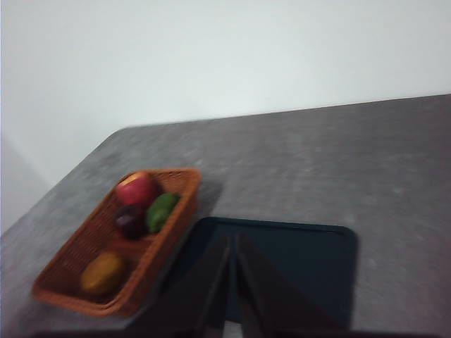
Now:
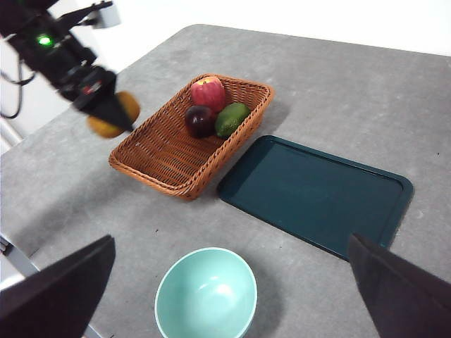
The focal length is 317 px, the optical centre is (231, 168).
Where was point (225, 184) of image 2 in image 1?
[169, 282]
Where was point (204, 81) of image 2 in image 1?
[130, 179]
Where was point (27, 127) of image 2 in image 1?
out of view
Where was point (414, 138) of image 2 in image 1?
[342, 185]
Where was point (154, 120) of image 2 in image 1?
[80, 233]
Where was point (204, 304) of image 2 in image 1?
out of view
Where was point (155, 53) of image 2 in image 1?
[84, 163]
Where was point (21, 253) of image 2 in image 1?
out of view
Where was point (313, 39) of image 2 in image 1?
[232, 117]
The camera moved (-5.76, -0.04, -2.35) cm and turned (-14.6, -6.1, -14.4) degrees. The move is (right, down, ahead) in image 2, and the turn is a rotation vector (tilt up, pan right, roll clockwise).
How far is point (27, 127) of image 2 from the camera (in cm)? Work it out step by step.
Match in image 1: out of view, so can't triangulate
Estimated depth ≈ 140.5 cm
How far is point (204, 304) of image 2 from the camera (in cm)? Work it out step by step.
Match in image 1: out of view, so can't triangulate
Estimated depth ≈ 41.3 cm
